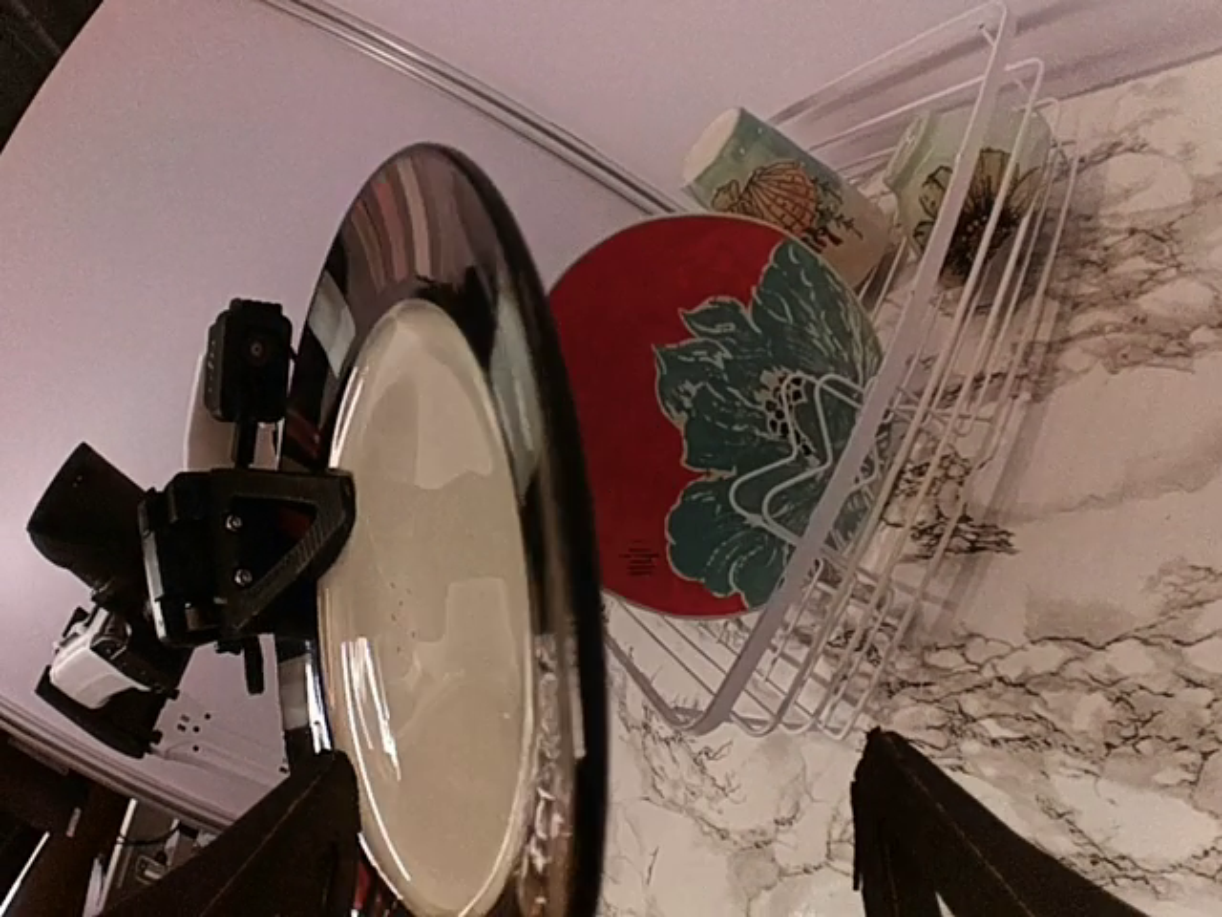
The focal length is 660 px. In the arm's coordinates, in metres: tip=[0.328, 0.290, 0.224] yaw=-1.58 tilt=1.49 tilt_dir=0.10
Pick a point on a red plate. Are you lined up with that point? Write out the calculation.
Red plate: at (737, 421)
Going straight down, the gripper lands at: (1077, 869)
Offset right in the picture ≈ -0.025 m
Offset up in the picture ≈ 0.251 m
Picture right, in the arm's axes = (cos(yaw), sin(yaw)) = (cos(-1.58), sin(-1.58)) = (-0.009, -1.000)
Picture up, in the arm's axes = (-sin(yaw), cos(yaw)) = (1.000, -0.009)
Move = offset right × picture right + offset up × picture up = -0.025 × (-0.009, -1.000) + 0.251 × (1.000, -0.009) = (0.251, 0.023) m
Goal = tip + move = (0.328, 0.290) + (0.251, 0.023) = (0.579, 0.313) m
Length of the move = √(0.251² + 0.023²) = 0.252 m
Lined up (within 0.02 m)? 0.252 ≥ 0.02, so no
